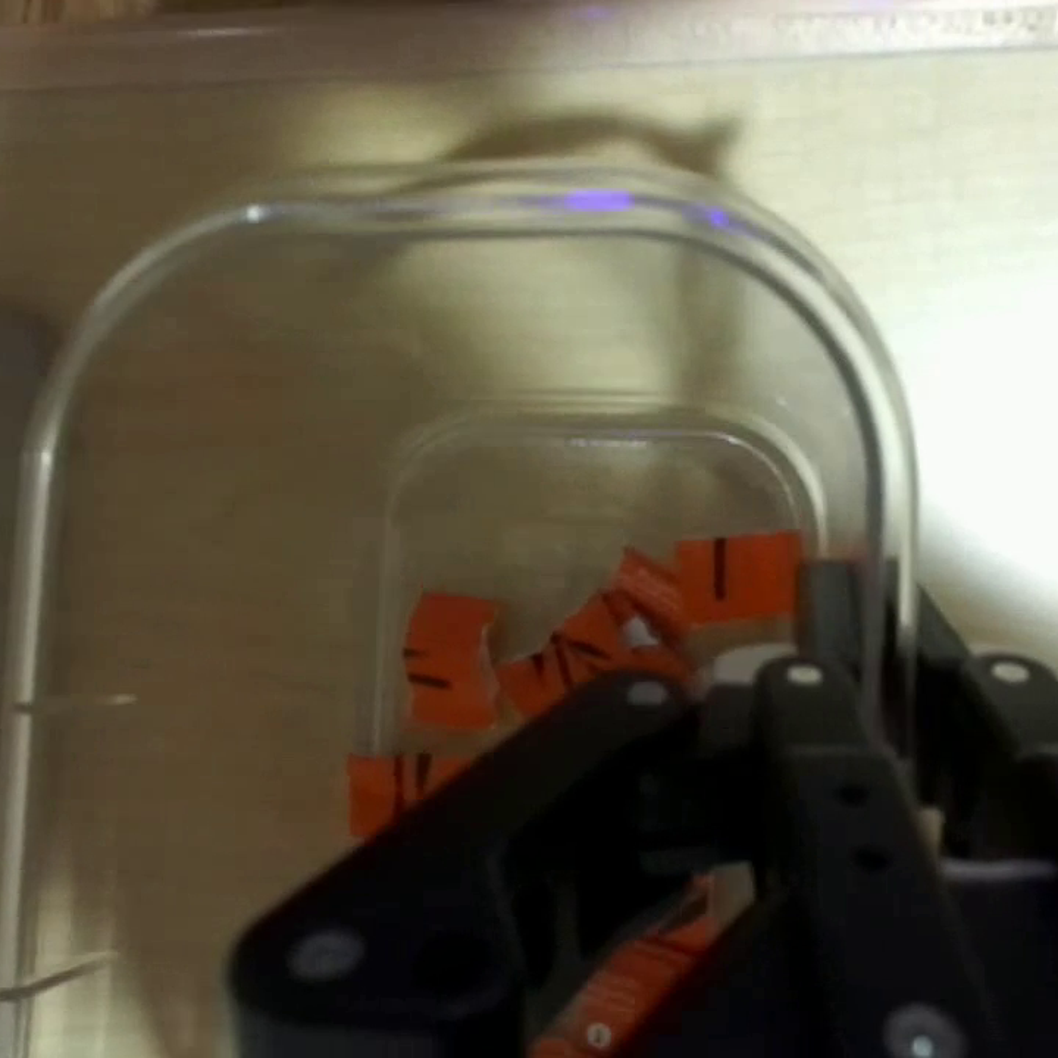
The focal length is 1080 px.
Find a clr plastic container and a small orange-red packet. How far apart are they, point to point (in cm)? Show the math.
Clr plastic container: pixel (440, 379), depth ≈ 24.9 cm
Small orange-red packet: pixel (445, 644), depth ≈ 23.9 cm
Offset across the image ≈ 6.0 cm
Depth offset = 24.9 - 23.9 = 1.0 cm
Straight-line distance = sqrt(offset across the image^2 + depth offset^2) = sqrt(6.0^2 + 1.0^2) = 6.1 cm
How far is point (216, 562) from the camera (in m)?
0.255
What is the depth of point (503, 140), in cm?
25.1
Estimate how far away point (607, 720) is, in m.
0.118
